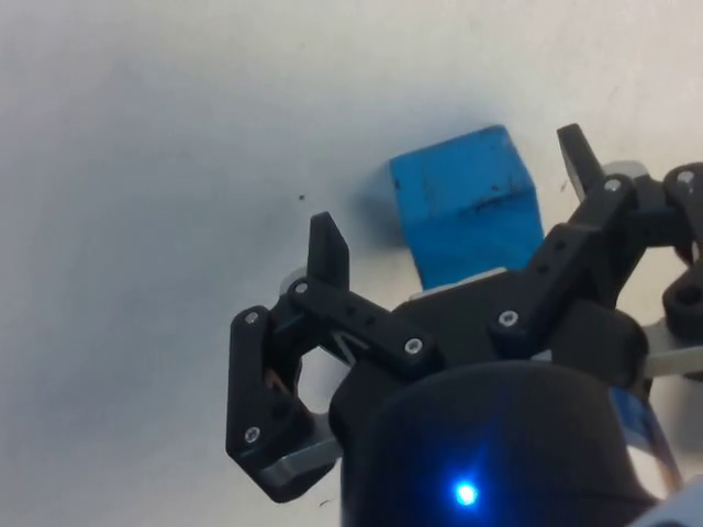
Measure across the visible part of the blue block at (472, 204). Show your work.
Physical size ≈ 4.9 cm
Edges: (400, 223), (534, 189)
Size in pixels = √((534 - 400)² + (223 - 189)²) = 138 px
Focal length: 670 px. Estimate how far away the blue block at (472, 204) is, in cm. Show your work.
Distance from the camera = focal length × physical size / size in pixels = 670 × 4.9 / 138 = 23.8 cm
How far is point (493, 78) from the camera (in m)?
0.263
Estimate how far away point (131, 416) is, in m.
0.366
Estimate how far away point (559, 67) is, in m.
0.262
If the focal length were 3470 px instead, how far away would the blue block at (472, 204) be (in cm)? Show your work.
Distance from the camera = focal length × physical size / size in pixels = 3470 × 4.9 / 138 = 123.2 cm
